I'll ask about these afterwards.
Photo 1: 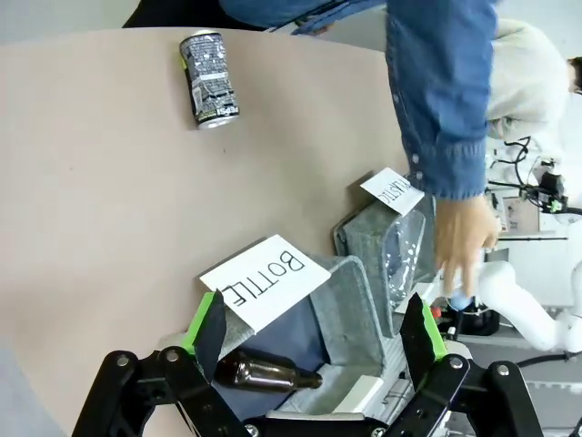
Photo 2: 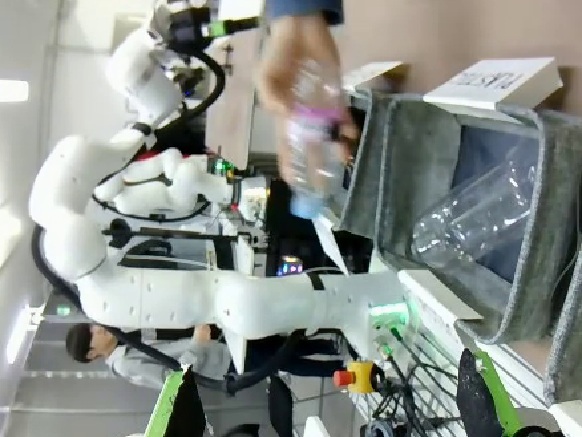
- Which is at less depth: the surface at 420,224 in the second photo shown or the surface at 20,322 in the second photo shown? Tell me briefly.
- That's the surface at 420,224 in the second photo shown.
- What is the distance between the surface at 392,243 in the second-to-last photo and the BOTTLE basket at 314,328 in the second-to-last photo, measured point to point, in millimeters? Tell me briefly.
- Approximately 285 millimetres.
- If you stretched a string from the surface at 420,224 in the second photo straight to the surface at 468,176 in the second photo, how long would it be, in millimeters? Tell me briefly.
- Somewhere around 92 millimetres.
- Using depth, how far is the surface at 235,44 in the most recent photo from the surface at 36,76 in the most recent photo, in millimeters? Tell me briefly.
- Around 3561 millimetres.
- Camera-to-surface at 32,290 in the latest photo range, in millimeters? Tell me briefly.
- 4748 millimetres or so.
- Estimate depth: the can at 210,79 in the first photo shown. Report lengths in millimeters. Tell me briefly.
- It's roughly 341 millimetres from the lens.
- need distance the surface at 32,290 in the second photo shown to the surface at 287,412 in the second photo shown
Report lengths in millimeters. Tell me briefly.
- Looks like 3530 millimetres.
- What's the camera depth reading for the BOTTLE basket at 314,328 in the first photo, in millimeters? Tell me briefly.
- Depth: 525 millimetres.
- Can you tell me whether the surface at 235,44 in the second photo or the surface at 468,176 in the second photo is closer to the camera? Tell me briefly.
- Looks like the surface at 468,176 in the second photo.
